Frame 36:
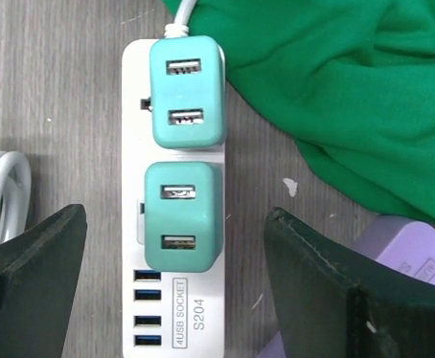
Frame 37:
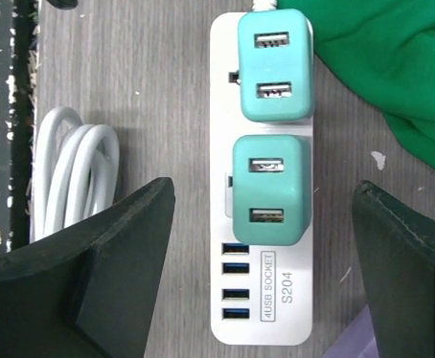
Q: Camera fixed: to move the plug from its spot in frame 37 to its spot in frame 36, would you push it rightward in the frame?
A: no
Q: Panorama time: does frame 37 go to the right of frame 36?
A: no
